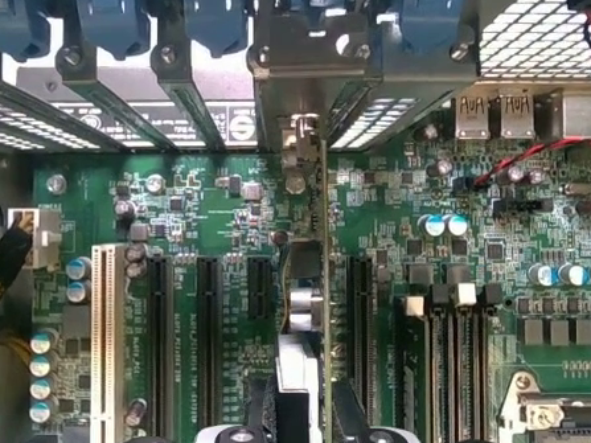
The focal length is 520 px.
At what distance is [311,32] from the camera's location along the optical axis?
10.8cm

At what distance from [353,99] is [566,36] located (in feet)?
0.21

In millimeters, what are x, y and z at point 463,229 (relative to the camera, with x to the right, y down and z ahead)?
(67, 3, 215)

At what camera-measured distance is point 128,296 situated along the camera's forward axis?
212mm

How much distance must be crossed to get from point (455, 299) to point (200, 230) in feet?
0.34

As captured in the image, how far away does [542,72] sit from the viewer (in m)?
0.18

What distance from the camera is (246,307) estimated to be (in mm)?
217

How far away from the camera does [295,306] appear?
160 mm

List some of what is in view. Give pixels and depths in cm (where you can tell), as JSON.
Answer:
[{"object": "motherboard", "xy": [192, 208], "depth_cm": 21.6}, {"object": "silver bracket", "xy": [292, 76], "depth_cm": 10.9}, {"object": "gpu", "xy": [303, 284]}, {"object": "blue clips", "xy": [217, 9], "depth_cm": 9.4}, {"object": "white connector", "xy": [39, 236]}]

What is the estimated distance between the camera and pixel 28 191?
21.6cm

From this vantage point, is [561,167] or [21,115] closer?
[21,115]

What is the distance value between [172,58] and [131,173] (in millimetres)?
117

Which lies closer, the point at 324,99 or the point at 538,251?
the point at 324,99

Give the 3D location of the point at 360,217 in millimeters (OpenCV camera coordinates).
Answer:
(27, -2, 220)

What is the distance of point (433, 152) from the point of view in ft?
0.73

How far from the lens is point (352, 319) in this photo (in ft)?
0.71

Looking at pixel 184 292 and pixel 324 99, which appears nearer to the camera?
pixel 324 99

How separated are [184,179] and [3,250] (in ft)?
0.26
